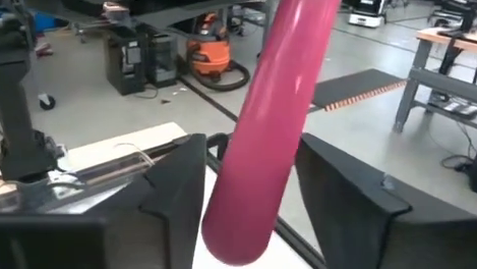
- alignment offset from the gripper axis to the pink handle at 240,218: 0.4 centimeters to the left and 0.7 centimeters down
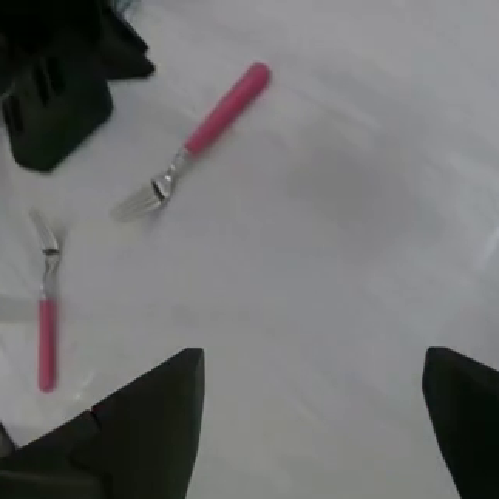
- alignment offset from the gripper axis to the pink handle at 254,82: 2.0 centimeters to the left and 6.5 centimeters up
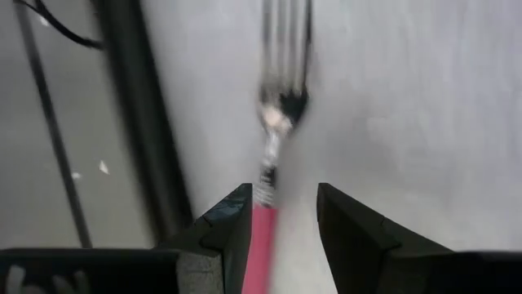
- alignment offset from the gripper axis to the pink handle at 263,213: 1.0 centimeters to the left and 1.7 centimeters down
